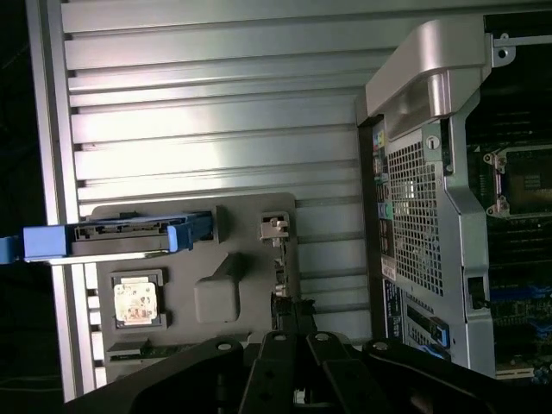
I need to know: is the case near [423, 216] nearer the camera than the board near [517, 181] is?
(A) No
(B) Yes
B
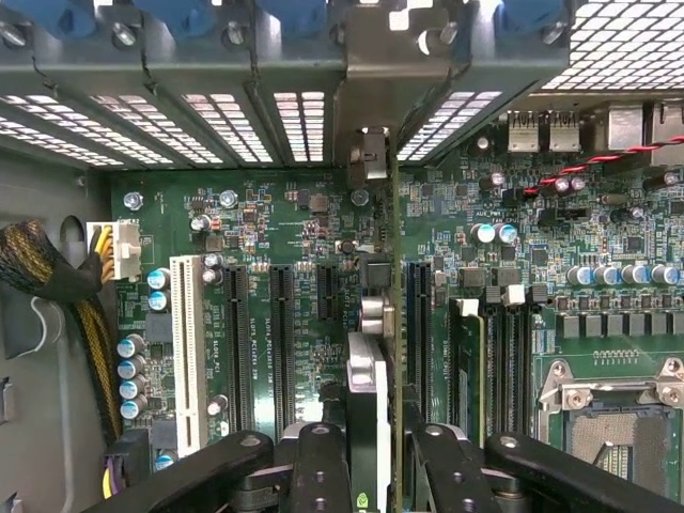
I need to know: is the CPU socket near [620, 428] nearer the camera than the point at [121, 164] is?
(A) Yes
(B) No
B
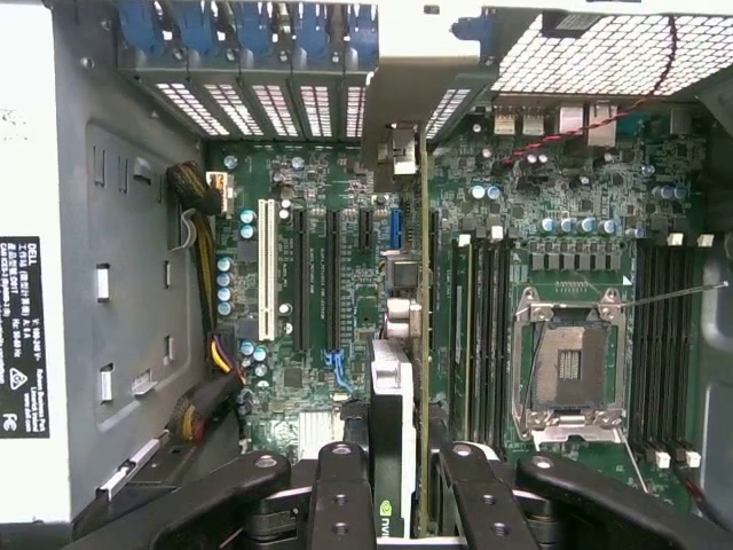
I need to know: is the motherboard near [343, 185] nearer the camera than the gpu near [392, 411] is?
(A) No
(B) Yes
A
